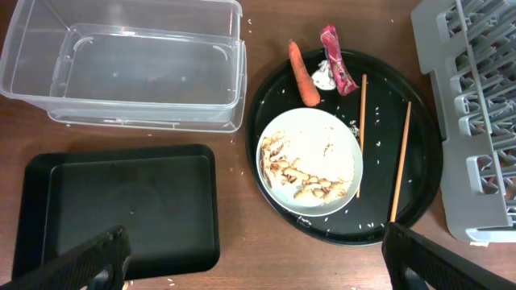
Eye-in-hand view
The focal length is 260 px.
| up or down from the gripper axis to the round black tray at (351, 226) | Down. |
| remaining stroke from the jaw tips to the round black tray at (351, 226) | 26.6 cm. |
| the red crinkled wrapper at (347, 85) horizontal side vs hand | Right. |
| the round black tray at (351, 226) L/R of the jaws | Right. |
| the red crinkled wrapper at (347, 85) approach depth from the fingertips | 41.4 cm. |
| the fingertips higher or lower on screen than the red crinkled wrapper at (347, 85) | Lower. |
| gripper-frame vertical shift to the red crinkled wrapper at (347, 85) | Down 4.1 cm. |
